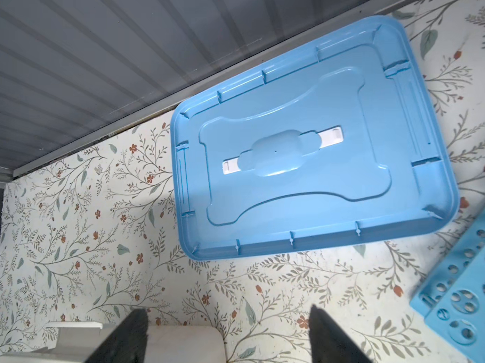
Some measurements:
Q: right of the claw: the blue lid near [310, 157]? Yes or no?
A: yes
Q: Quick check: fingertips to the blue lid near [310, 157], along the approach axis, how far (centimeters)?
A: 22 cm
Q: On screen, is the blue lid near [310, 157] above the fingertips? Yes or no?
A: yes
